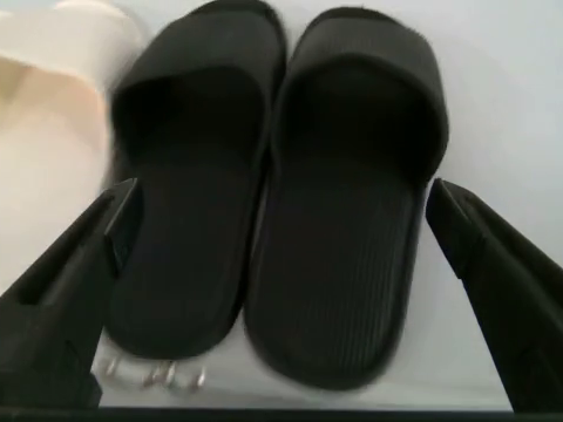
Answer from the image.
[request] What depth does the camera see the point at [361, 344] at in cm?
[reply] 20.4 centimeters
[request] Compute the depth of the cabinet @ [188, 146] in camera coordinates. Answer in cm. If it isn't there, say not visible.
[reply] not visible
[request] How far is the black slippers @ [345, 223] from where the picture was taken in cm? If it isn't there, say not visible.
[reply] 23.0 centimeters
